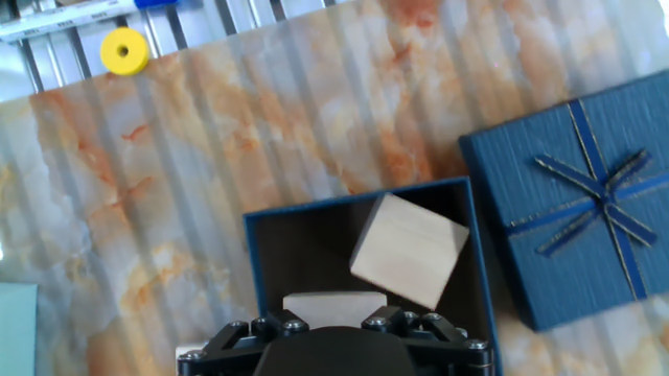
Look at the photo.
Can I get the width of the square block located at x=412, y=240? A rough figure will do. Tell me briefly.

Best guess: 0.06 meters.

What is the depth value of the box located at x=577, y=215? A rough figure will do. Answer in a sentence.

It's roughly 0.33 meters from the lens.

